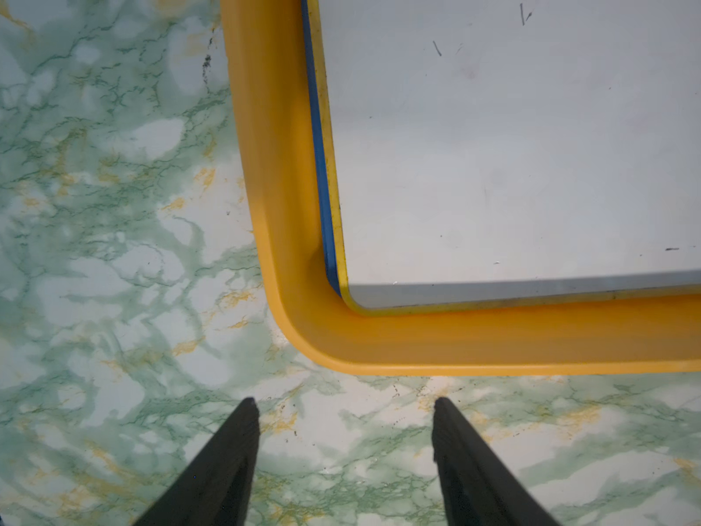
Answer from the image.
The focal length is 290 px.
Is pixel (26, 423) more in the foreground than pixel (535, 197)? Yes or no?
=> no
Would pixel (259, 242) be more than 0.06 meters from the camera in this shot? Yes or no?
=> yes
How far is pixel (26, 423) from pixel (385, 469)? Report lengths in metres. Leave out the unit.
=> 0.35
